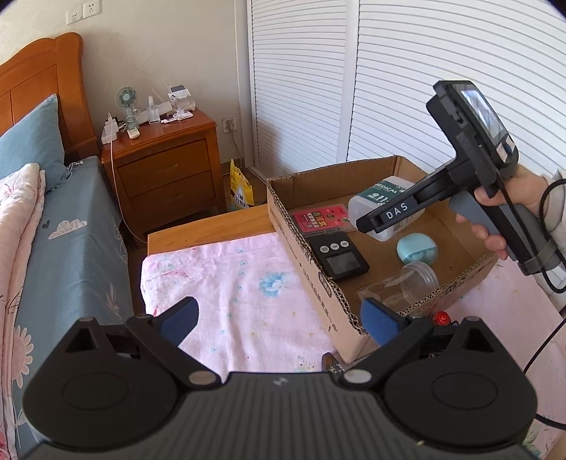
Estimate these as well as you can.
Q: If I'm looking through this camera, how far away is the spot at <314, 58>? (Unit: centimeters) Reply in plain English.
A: Looking through the camera, the spot at <314, 58> is about 77.9 centimeters away.
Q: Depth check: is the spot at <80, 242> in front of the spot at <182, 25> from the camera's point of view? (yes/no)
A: Yes
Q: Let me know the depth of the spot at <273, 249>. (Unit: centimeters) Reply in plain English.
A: The image puts the spot at <273, 249> at a depth of 35.7 centimeters.
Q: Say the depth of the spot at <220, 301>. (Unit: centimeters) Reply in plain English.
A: Along the camera's viewing axis, the spot at <220, 301> is 30.0 centimeters out.
